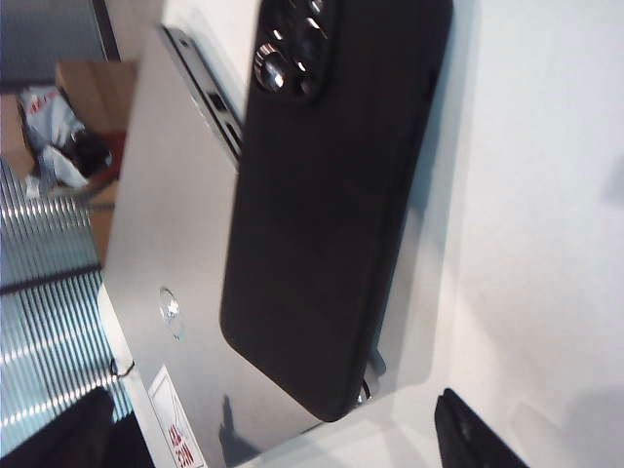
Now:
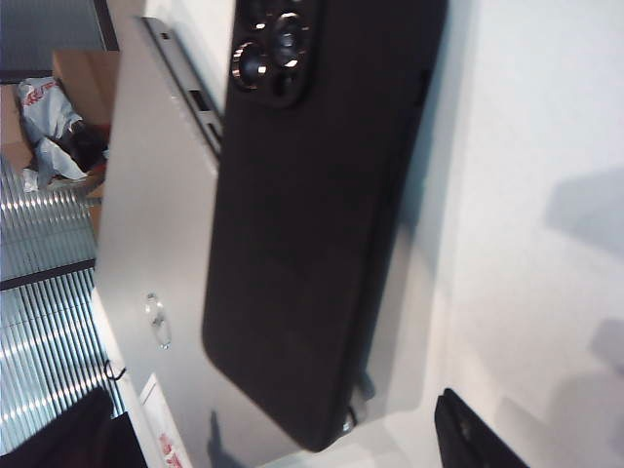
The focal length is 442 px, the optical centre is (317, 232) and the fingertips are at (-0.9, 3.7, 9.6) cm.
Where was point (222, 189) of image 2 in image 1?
[243, 182]
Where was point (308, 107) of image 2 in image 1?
[326, 105]
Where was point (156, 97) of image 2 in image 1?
[176, 101]
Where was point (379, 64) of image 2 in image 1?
[392, 64]
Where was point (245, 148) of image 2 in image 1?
[265, 144]
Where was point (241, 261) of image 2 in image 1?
[260, 247]
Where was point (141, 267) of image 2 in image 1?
[156, 262]
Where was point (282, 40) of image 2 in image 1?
[302, 45]
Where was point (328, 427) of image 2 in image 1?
[344, 395]
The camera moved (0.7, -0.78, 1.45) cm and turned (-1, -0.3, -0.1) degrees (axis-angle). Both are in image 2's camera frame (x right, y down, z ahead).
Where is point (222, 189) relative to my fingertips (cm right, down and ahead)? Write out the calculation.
Same point in image 1: (243, 182)
Lens distortion: small
Without the rotation = (243, 182) rotated by (1, 0.3, 0.1) degrees = (245, 174)
Disparity in x = 245 - 222 = 23 px
Pixels from centre = 245 - 317 = -72 px
Depth = (focal length * move right - pixels from centre * move ahead) / disparity = (442 * 0.7 - (-72) * 1.45) / 23 = (309.4 - (-104.4)) / 23 = 413.8 / 23 = 18.0 cm
Right of the camera = (x - centre x) * depth / focal length = (222 - 317) * 18.0 / 442 = -3.9 cm
Down from the camera = (y - centre y) * depth / focal length = (189 - 232) * 18.0 / 442 = -1.8 cm
From the fingertips = (right, down, depth) - fingertips = (-3.9, -1.8, 18.0) - (-0.9, 3.7, 9.6) = (-3.0, -5.5, 8.4) cm
Between the fingers? no
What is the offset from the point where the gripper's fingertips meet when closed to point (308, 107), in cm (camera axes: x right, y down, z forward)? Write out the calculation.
Same point in image 1: (326, 105)
Lens distortion: small
Without the rotation = (326, 105) rotated by (1, 0.3, 0.1) degrees = (329, 97)
Disparity in x = 329 - 308 = 21 px
Pixels from centre = 329 - 317 = 12 px
Depth = (focal length * move right - pixels from centre * move ahead) / disparity = (442 * 0.7 - 12 * 1.45) / 21 = (309.4 - 17.4) / 21 = 292 / 21 = 13.9 cm
Right of the camera = (x - centre x) * depth / focal length = (308 - 317) * 13.9 / 442 = -0.3 cm
Down from the camera = (y - centre y) * depth / focal length = (107 - 232) * 13.9 / 442 = -3.9 cm
From the fingertips = (right, down, depth) - fingertips = (-0.3, -3.9, 13.9) - (-0.9, 3.7, 9.6) = (0.6, -7.6, 4.3) cm
Between the fingers? no
